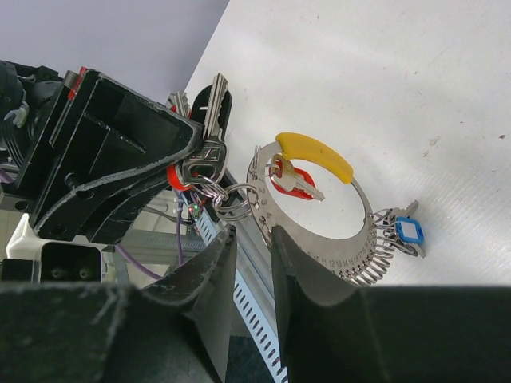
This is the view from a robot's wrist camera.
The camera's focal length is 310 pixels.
**Left or right: which way must the jaws travel to line up with the red-tagged key near x=297, y=193?**
right

**Is the blue-tagged key near x=409, y=229 on the gripper's right or left side?**
right

**Looking down the gripper's axis, how far ahead of the tips is the blue-tagged key near x=409, y=229? (in meters) Just the number.**
0.068

**Quick one: depth of the red-tagged key near x=297, y=193? (in meters) Just the number.**
0.210

